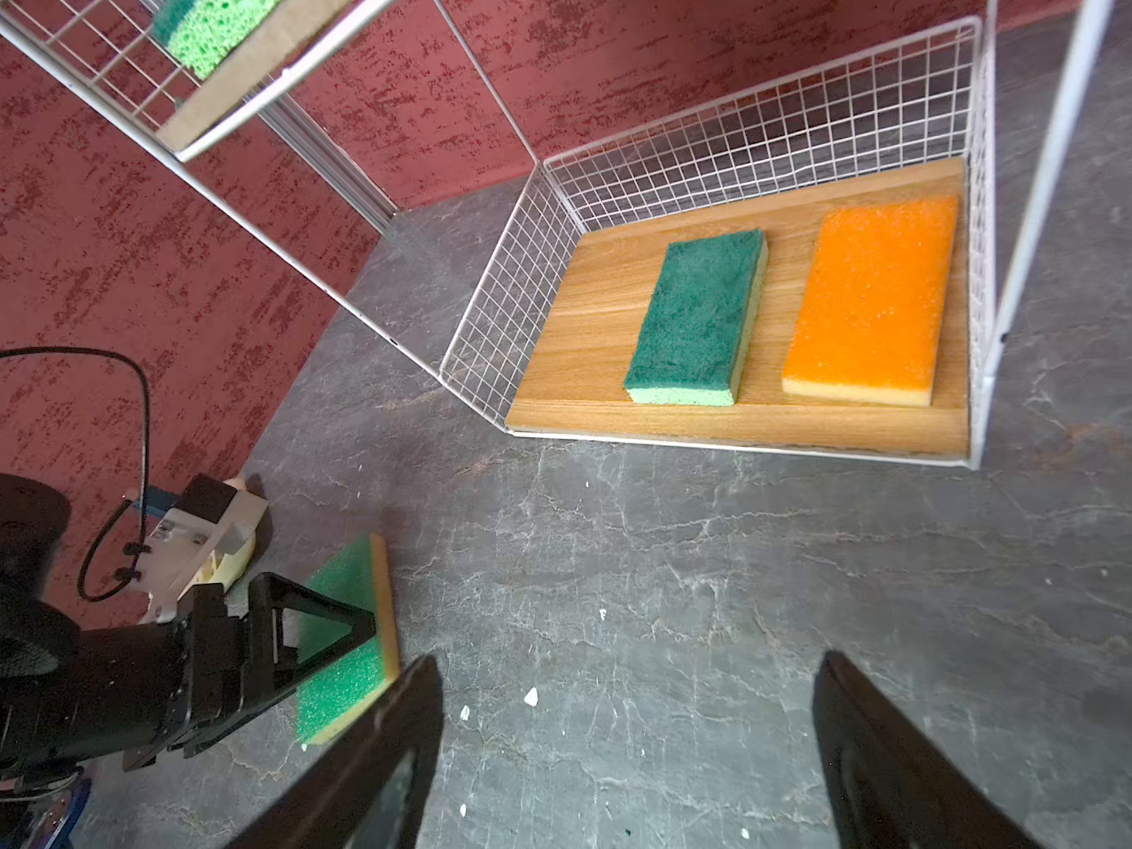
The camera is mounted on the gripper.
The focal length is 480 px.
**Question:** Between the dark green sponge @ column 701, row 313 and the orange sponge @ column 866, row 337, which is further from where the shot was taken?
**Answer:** The dark green sponge is deeper.

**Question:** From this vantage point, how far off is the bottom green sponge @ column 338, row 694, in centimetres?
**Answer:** The camera is 32.3 centimetres from the bottom green sponge @ column 338, row 694.

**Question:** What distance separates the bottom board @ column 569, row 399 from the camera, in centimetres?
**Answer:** Its depth is about 34.7 centimetres.

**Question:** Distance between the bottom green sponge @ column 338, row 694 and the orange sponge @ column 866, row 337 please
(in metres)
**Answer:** Around 0.390 metres, point to point.

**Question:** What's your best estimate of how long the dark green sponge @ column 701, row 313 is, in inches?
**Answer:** 4.6 inches.

